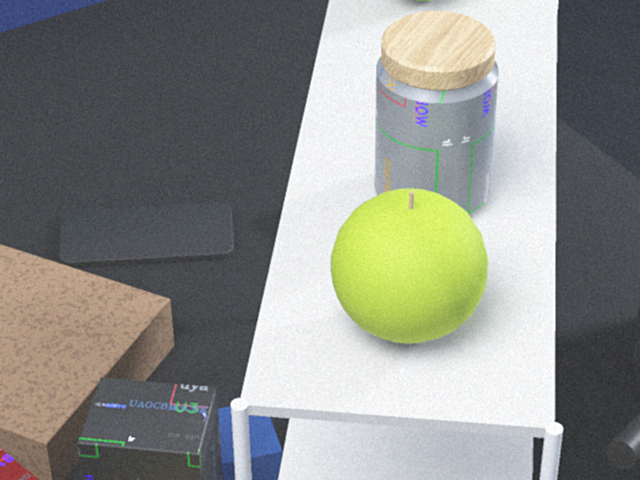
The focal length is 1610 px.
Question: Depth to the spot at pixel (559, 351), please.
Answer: 136.6 cm

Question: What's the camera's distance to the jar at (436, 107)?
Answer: 87.1 cm

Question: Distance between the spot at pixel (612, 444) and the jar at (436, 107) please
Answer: 32.9 cm

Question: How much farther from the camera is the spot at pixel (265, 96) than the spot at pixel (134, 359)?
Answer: 36.5 cm

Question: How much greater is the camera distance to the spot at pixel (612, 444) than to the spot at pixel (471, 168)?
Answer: 18.3 cm

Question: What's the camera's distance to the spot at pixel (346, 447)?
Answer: 102.9 cm

